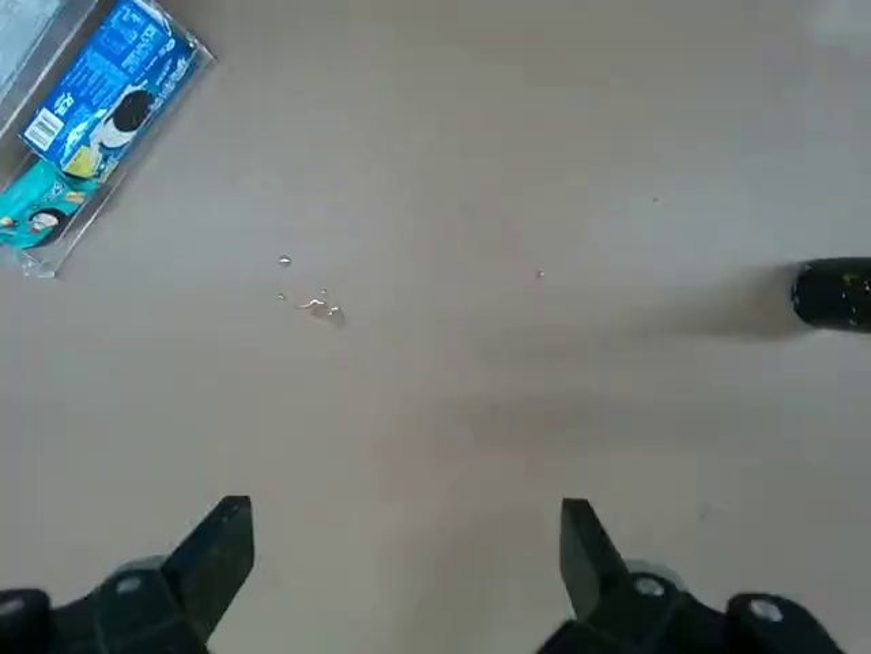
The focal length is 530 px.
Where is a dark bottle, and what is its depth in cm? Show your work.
Pixel: (833, 286)
Edges: (831, 259), (831, 327)
Apparent size = 327 - 259 = 68 px
Real size ≈ 7.9 cm
Depth = focal length · real size / apparent size = 530 · 7.9 / 68 = 61.6 cm
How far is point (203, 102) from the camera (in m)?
0.583
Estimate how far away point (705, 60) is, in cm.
60.6
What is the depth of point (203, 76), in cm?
58.0
